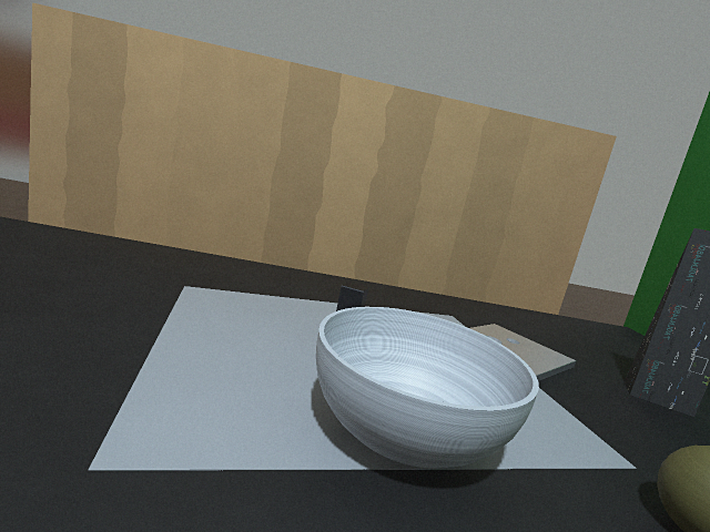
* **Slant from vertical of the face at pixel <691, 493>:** 12°
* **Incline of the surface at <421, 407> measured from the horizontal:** 90°
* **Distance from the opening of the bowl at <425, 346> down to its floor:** 2.4 inches
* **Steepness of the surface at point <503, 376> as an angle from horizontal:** 80°
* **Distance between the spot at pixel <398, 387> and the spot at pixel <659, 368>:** 11.9 inches
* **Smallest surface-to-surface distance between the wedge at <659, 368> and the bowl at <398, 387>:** 9.1 inches
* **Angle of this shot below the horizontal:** 13°
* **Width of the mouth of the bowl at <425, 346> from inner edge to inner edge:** 5.6 inches
